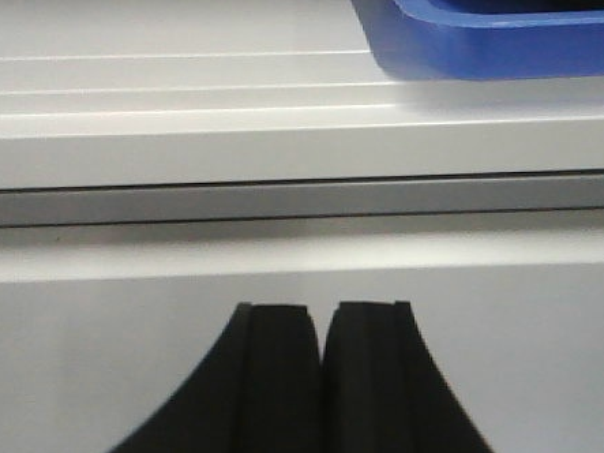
measured depth of the point at <68, 452> = 364 millimetres
the point at <222, 288> camera distance = 307 millimetres
the point at <424, 296> distance from the point at <222, 288> = 91 millimetres
the point at <588, 82> vs the point at <348, 374> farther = The point at <588, 82>
